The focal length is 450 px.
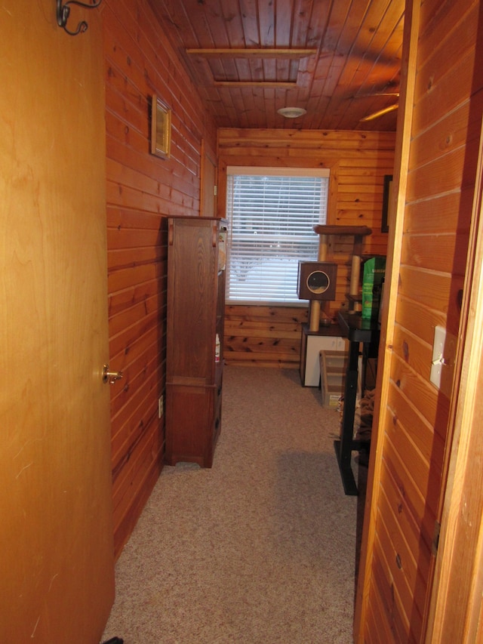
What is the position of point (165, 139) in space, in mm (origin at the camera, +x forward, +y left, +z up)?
(2545, 434, 1044)

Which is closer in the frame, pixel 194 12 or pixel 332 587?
pixel 332 587

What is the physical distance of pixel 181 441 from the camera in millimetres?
2854

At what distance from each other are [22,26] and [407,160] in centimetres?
97

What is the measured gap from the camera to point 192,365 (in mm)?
2783

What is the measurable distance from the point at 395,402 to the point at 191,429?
1783 millimetres

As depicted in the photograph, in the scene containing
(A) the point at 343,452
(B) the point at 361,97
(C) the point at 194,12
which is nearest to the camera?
(C) the point at 194,12

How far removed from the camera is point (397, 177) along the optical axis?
1.27 meters

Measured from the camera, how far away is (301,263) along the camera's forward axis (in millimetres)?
4375

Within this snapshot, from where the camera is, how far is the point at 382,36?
255cm

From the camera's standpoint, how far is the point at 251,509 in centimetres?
243

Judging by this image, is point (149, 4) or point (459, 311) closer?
point (459, 311)

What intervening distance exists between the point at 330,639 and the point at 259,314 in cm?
363

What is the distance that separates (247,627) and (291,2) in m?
2.79

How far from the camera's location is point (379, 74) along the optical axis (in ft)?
10.2

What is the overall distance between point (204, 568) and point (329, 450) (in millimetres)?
1441

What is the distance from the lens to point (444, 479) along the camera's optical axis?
75cm

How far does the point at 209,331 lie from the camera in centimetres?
273

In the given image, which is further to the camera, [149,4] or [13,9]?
[149,4]

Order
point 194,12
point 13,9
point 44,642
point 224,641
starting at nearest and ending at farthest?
1. point 13,9
2. point 44,642
3. point 224,641
4. point 194,12

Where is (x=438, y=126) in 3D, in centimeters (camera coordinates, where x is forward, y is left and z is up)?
(103, -46, 45)

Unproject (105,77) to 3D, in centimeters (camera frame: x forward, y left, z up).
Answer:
(167, 51, 92)

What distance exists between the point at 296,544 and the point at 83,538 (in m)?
1.19
